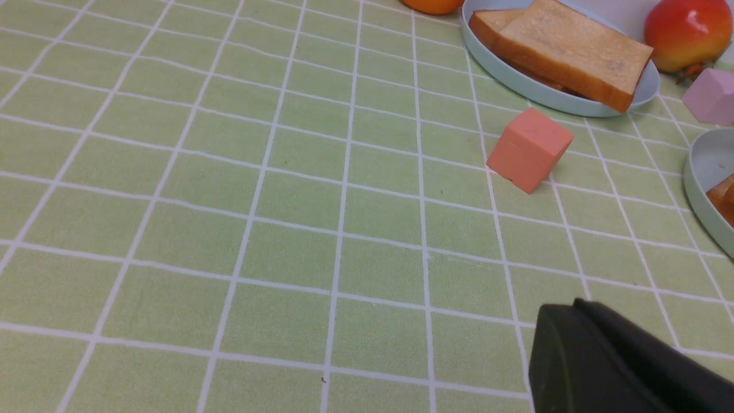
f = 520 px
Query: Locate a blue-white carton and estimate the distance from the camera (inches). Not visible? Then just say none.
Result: none
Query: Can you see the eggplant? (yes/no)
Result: No
